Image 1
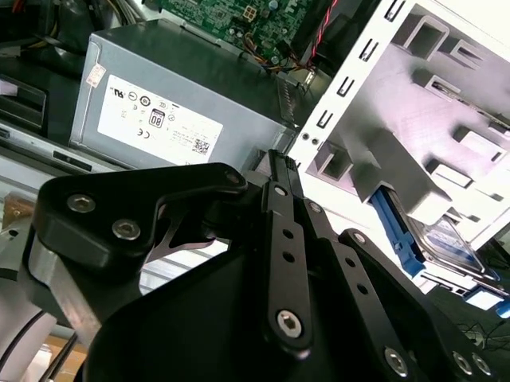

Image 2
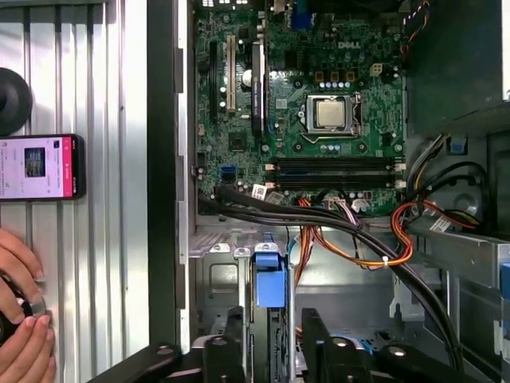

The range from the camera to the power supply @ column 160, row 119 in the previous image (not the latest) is 0.209 meters.
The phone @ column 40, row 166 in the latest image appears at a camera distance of 0.377 meters.
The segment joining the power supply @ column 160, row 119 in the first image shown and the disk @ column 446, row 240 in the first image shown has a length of 0.300 meters.
